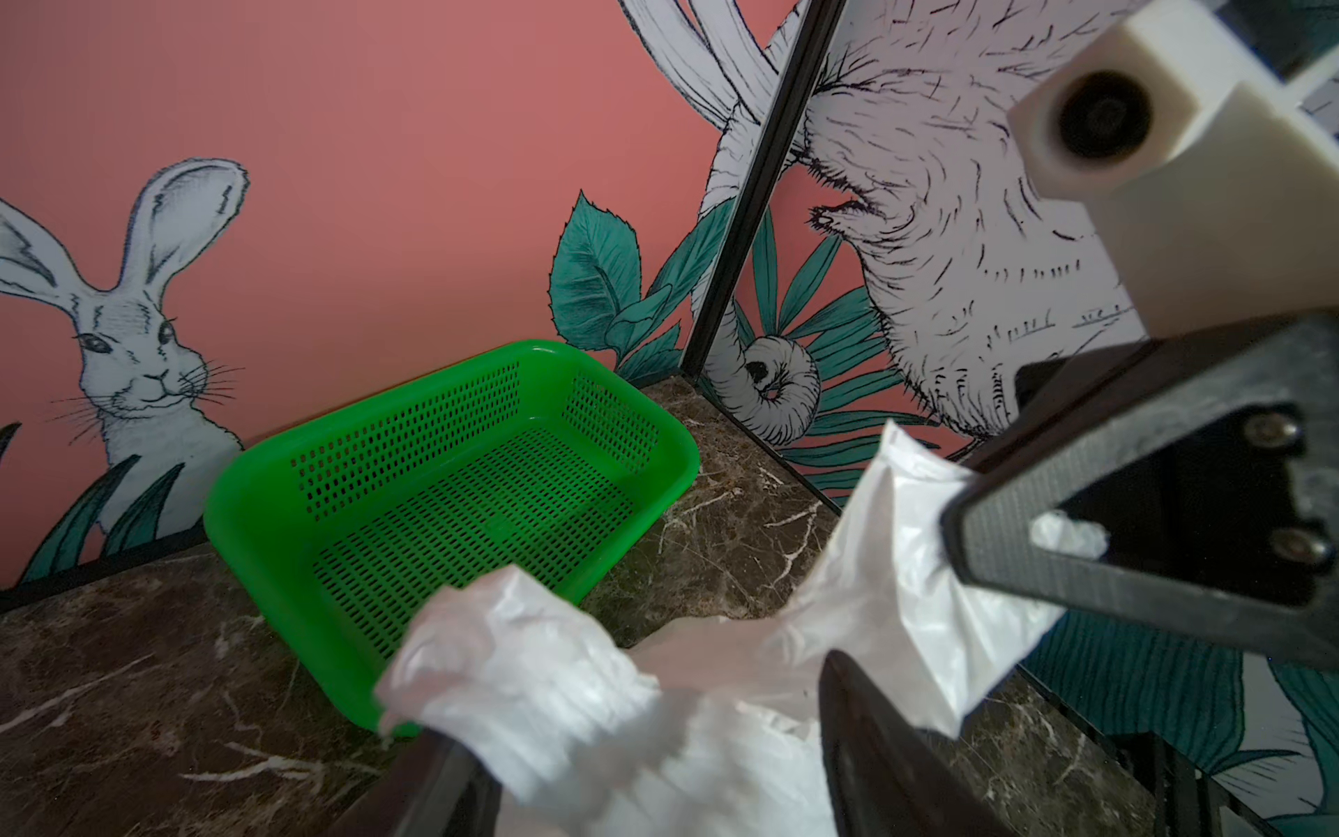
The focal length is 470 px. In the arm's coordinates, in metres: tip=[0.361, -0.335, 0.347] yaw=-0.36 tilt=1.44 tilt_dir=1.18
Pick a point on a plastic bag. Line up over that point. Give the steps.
Plastic bag: pixel (569, 722)
Where the gripper would land: (656, 674)
Offset right in the picture: about -0.016 m
Offset up in the picture: about -0.011 m
Picture right, in the arm's axes = (cos(yaw), sin(yaw)) = (cos(-0.36), sin(-0.36)) = (0.936, -0.352)
Picture up, in the arm's axes = (-sin(yaw), cos(yaw)) = (0.352, 0.936)
Move = offset right * picture right + offset up * picture up = -0.016 * (0.936, -0.352) + (-0.011) * (0.352, 0.936) = (-0.019, -0.005) m
Target = tip + move = (0.361, -0.335) + (-0.019, -0.005) = (0.342, -0.340) m
Distance to move = sqrt((-0.019)^2 + (-0.005)^2) = 0.01965 m
Lined up already (within 0.02 m)? 0.01965 < 0.02, so yes
